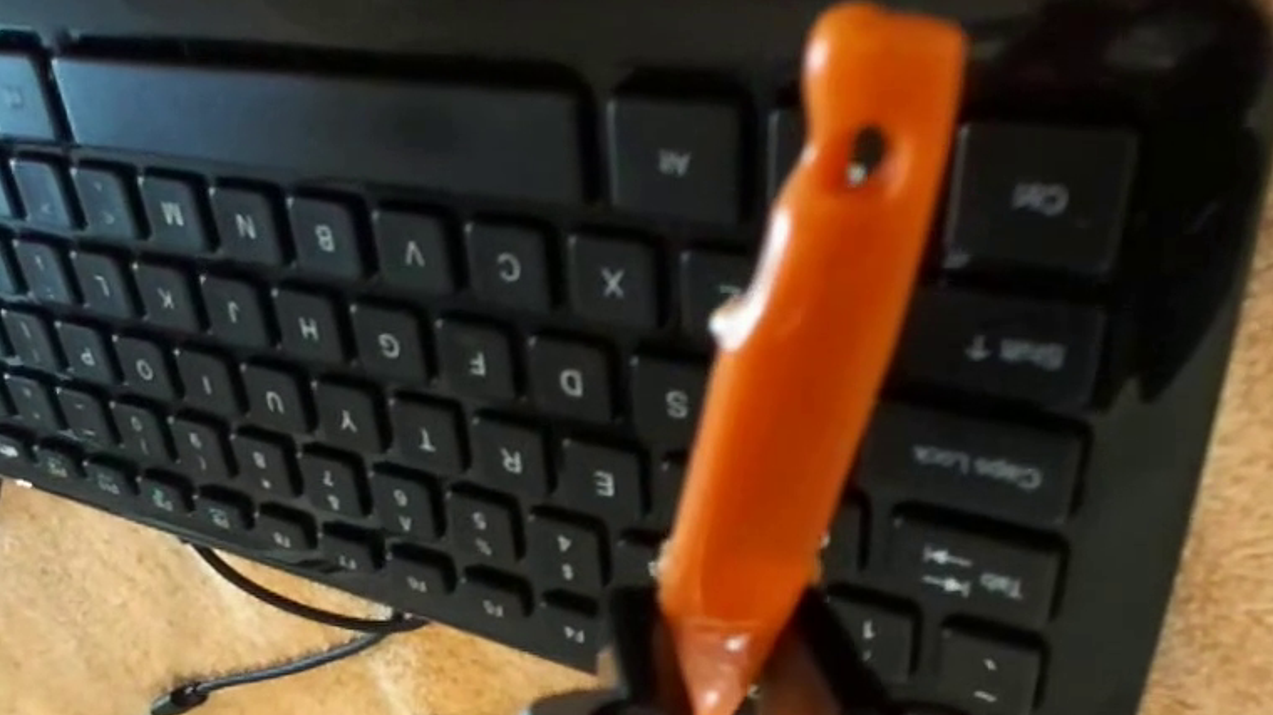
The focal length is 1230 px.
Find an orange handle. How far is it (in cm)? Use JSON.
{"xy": [803, 332], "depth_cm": 12.5}
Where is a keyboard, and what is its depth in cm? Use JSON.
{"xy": [252, 245], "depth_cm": 22.5}
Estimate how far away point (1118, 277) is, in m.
0.15
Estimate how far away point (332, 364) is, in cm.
23.7
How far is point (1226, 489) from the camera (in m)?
0.19
